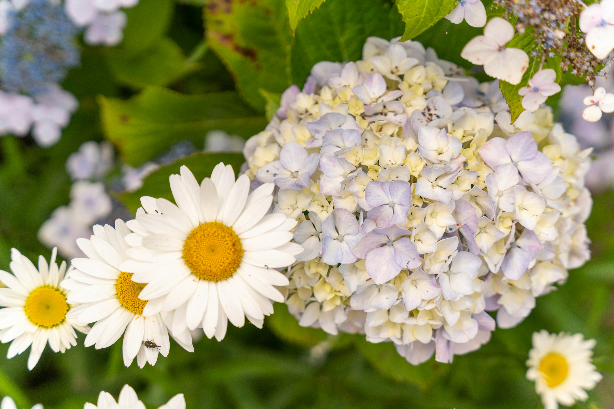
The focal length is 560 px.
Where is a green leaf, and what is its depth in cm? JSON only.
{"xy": [172, 120], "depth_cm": 35.6}
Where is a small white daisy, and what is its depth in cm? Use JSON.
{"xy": [210, 251], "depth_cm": 22.0}
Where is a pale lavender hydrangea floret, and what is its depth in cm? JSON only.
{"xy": [517, 156], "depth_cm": 22.4}
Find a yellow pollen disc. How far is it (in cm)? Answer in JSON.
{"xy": [212, 251], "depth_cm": 22.1}
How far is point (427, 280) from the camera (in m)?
0.222
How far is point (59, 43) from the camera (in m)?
0.333
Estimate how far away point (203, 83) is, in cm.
42.3
